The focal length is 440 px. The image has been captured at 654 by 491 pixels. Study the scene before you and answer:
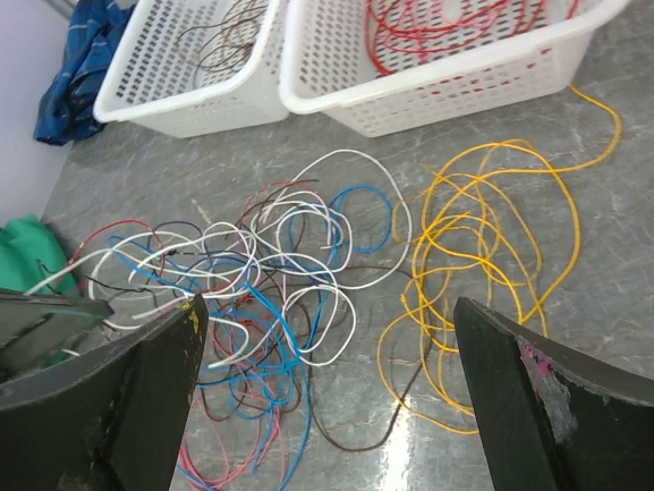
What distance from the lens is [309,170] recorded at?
477 millimetres

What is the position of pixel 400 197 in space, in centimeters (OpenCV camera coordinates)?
(6.8, -4.4, 40.9)

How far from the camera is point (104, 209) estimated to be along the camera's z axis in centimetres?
64.4

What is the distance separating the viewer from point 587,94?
35.9cm

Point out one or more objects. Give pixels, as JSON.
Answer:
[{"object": "yellow cables", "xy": [485, 229]}]

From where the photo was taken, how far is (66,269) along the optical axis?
59.3 centimetres

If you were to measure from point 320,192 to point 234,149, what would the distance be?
0.518 feet

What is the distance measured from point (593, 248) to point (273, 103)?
33.9 cm

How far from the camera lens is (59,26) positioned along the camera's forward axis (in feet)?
2.705

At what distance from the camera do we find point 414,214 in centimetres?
39.6

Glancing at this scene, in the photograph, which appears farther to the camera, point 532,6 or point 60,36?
point 60,36

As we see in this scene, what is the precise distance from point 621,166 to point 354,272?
0.228 meters

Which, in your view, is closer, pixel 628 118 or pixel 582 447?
pixel 582 447

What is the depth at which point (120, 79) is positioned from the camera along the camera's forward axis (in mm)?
565

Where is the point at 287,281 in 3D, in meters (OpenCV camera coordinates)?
(-0.038, 0.035, 0.435)

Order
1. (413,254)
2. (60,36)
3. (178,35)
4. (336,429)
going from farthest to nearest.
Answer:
(60,36)
(178,35)
(413,254)
(336,429)

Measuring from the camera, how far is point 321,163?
0.473 m

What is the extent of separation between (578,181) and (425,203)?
121 millimetres
